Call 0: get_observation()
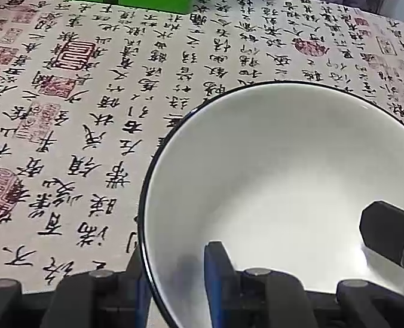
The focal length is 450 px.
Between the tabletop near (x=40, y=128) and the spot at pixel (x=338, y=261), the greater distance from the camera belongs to the tabletop near (x=40, y=128).
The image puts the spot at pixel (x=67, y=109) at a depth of 15.4 inches.
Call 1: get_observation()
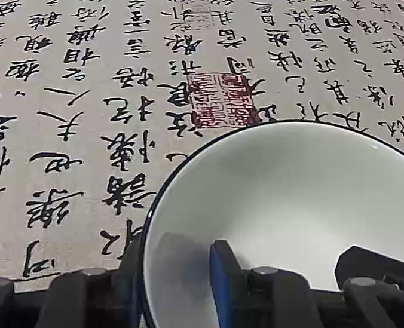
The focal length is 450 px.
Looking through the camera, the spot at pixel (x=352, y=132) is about 6.3 inches away.
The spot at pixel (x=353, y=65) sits 11.6 inches from the camera.
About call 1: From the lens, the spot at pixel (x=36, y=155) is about 8.6 inches away.
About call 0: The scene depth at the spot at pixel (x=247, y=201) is 6.8 inches.
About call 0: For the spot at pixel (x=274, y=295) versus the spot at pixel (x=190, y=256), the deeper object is the spot at pixel (x=190, y=256).
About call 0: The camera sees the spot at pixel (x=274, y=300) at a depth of 3.5 inches.
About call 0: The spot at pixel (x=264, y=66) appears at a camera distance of 19.2 inches.
